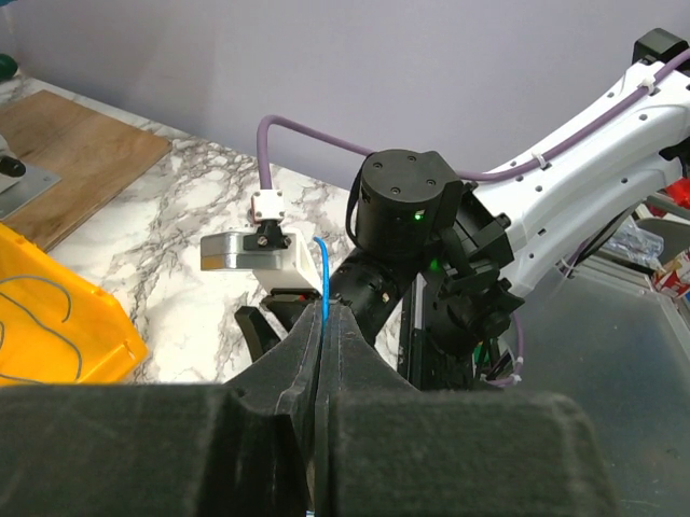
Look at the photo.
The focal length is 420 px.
Prompt: Tell me the distance between the camera and point <582, 55>. Roughly is fine.
Response: Point <582, 55> sits 58 centimeters from the camera.

Prompt: Tell me the distance between the camera and point <568, 73>. Roughly is fine.
Response: Point <568, 73> sits 60 centimeters from the camera.

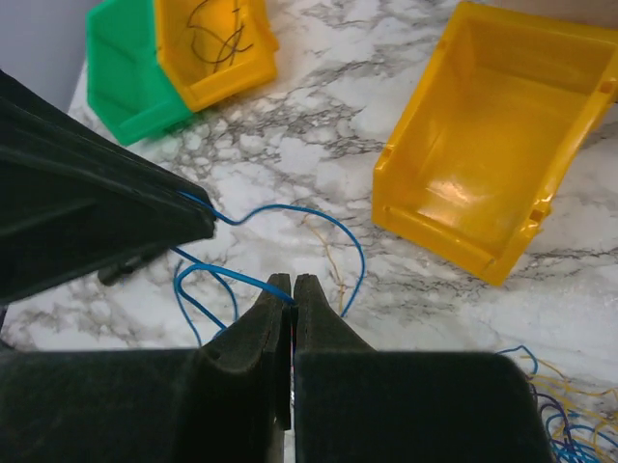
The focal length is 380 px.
Prompt: Tell me the distance between the camera and point <409, 21>. Roughly is fine.
Response: Point <409, 21> sits 39 centimeters from the camera.

Prompt: Tell me the distance between the camera and point <90, 296>. Roughly is fine.
Response: Point <90, 296> sits 53 centimeters from the camera.

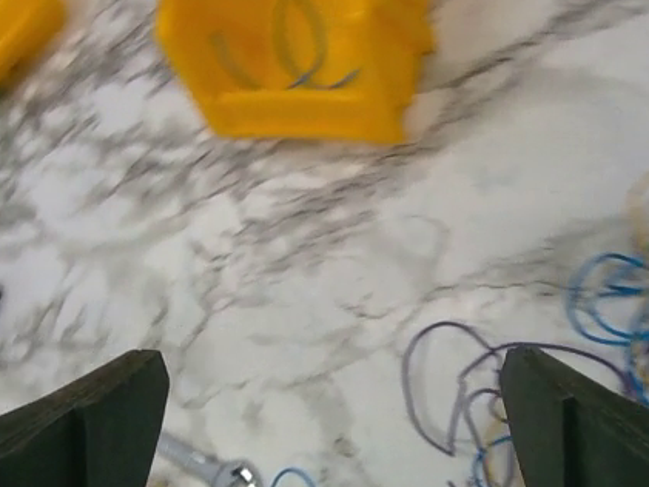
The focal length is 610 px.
Prompt: Tell me the distance between the camera and point <304, 227>. Roughly is fine.
Response: Point <304, 227> sits 34 centimeters from the camera.

Prompt: Tell me the distance between the camera and point <210, 227>. Roughly is fine.
Response: Point <210, 227> sits 38 centimeters from the camera.

